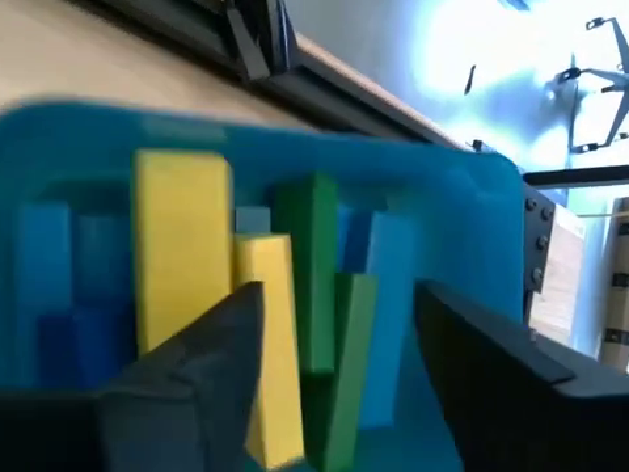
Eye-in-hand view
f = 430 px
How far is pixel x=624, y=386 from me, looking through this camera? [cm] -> 6.2 centimetres
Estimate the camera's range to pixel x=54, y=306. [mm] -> 111 millimetres
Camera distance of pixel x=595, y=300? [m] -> 2.285 metres
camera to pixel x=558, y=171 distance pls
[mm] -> 1866 millimetres
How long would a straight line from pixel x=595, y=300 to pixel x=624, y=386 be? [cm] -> 266.3 centimetres
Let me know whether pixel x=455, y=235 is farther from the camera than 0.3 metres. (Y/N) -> N
